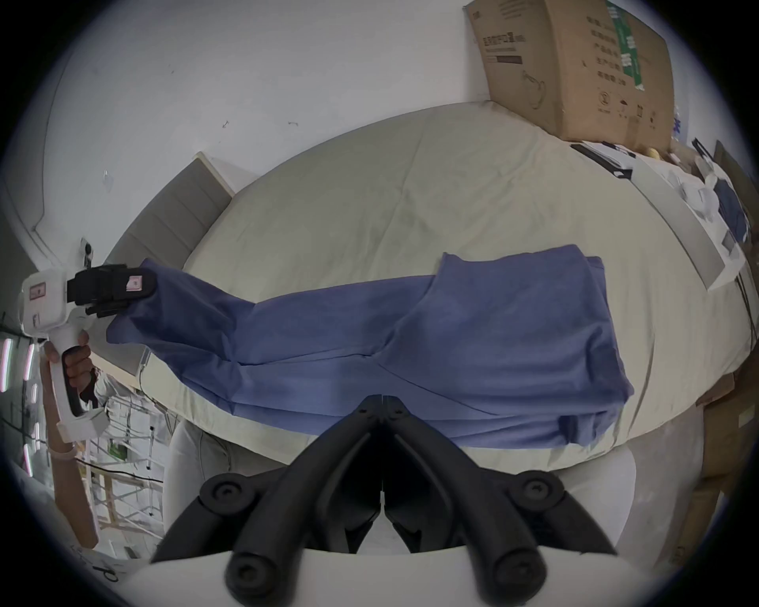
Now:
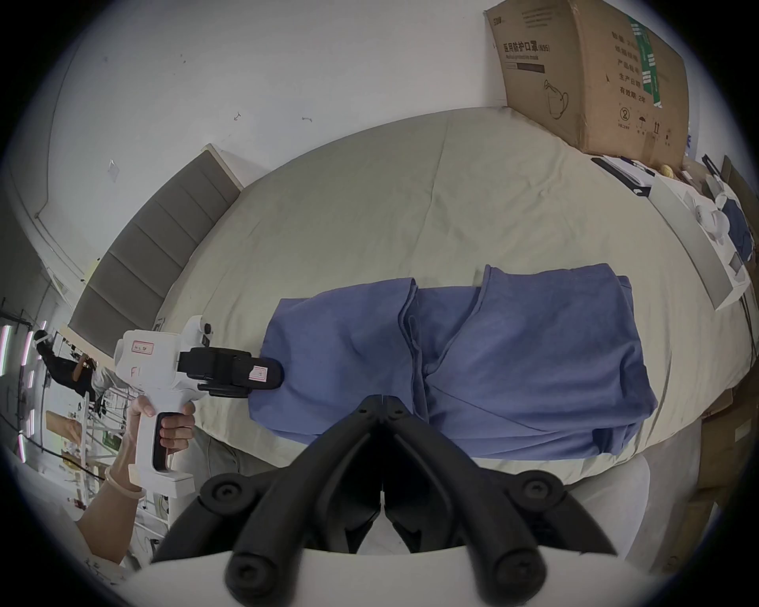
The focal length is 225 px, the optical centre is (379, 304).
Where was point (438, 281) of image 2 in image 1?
[398, 271]
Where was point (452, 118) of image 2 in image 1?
[433, 115]
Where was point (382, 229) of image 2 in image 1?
[353, 226]
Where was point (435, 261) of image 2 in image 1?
[398, 253]
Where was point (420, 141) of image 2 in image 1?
[399, 139]
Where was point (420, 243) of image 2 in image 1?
[386, 237]
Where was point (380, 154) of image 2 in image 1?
[360, 155]
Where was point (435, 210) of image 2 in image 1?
[403, 205]
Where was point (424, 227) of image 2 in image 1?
[392, 221]
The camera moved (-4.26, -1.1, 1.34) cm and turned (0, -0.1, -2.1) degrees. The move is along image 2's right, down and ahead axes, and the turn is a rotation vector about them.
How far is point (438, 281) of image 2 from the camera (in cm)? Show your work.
Match in image 1: (398, 271)
Lens distortion: small
With the camera's turn undone = (398, 271) rotated by (0, 0.1, 2.1) degrees = (400, 272)
Parallax in x = 400 - 438 = -38 px
Pixels from centre = 400 - 379 = 21 px
Depth = (focal length * move right - pixels from centre * move ahead) / parallax = (225 * (-4.26) - 21 * 1.34) / (-38) = (-958.5 - 28.14) / (-38) = -986.64 / (-38) = 26.0 cm
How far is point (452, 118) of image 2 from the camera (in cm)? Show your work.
Match in image 1: (433, 115)
Lens distortion: too large to triangulate
Depth by eye ~ 61.5 cm
